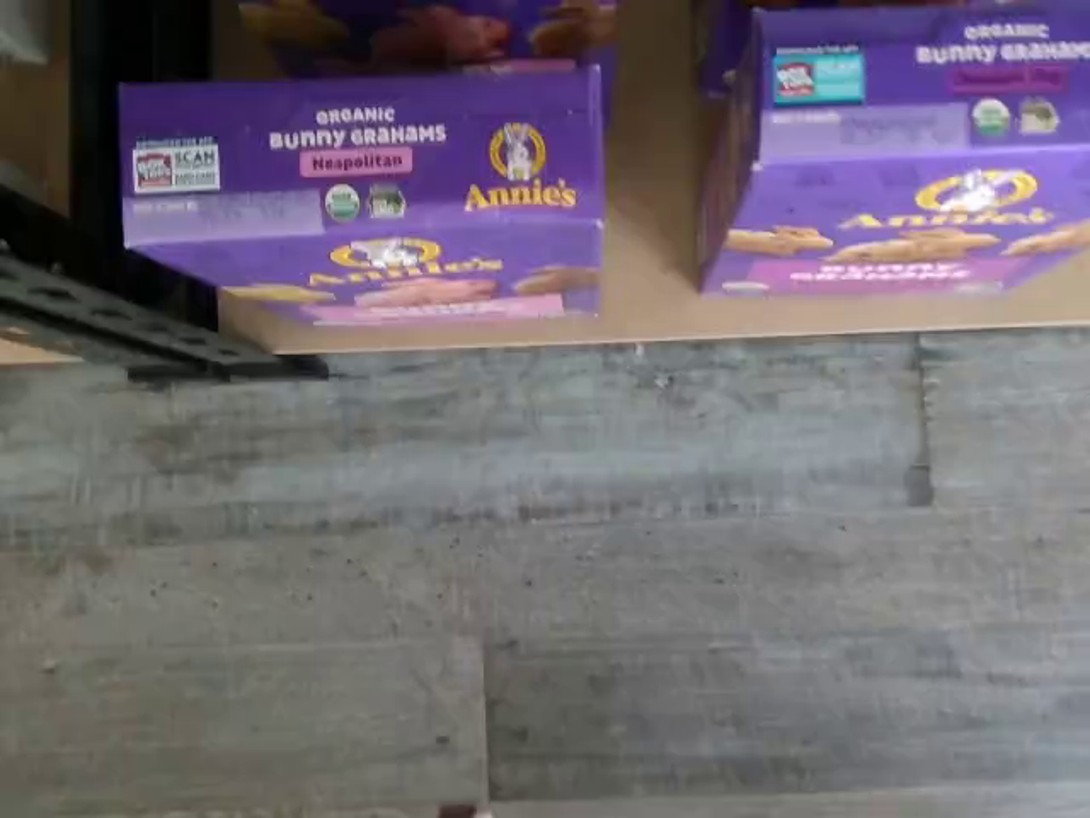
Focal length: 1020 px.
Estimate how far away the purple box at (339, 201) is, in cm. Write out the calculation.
Real span ≈ 13.5 cm
Endpoints: (124, 210), (603, 192)
Span in the image = √((603 − 124)² + (210 − 192)²) = 479 px
Distance = focal length × real span / span in the image = 1020 × 13.5 / 479 = 28.7 cm
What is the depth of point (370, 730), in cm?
55.1
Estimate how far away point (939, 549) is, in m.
0.539
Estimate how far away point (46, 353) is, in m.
0.490
